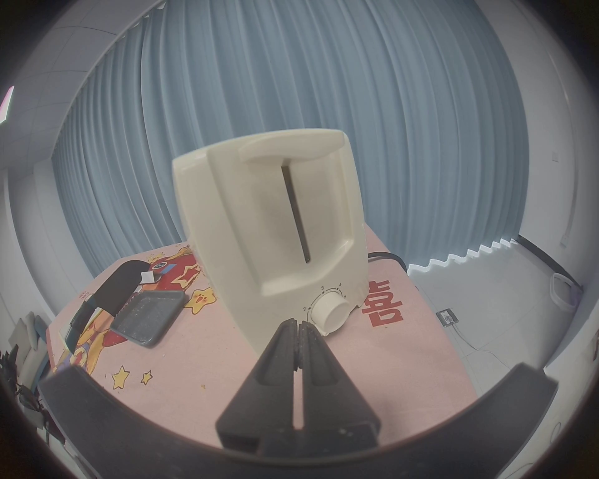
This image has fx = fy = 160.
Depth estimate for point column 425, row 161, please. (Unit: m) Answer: 0.769 metres
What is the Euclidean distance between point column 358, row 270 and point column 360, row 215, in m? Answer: 0.047 metres
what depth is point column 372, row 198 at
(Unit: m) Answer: 0.920 metres
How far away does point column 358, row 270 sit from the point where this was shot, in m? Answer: 0.134 metres
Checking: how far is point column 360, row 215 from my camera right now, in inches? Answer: 4.9 inches
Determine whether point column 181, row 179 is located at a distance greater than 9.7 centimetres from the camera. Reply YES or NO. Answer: NO
